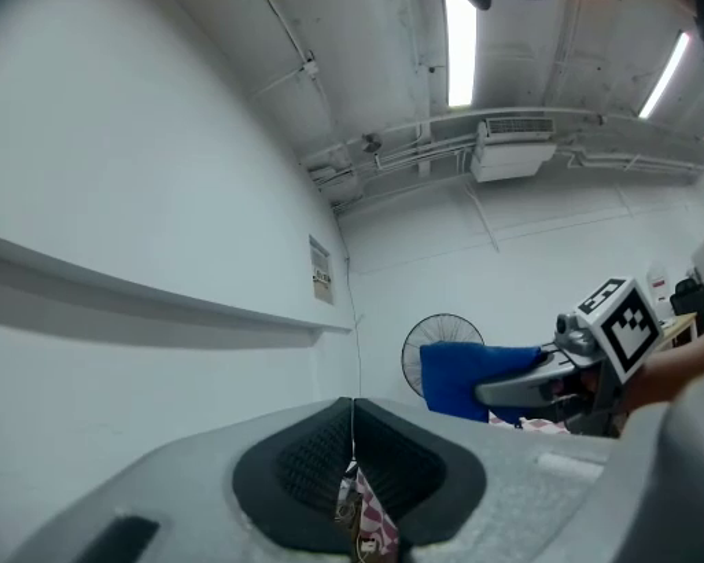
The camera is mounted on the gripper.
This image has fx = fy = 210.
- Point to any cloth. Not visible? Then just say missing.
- (471, 379)
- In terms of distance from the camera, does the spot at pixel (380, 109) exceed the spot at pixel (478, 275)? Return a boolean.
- False
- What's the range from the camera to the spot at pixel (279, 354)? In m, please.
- 1.17 m.
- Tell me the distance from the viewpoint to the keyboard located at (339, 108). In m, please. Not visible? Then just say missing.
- missing
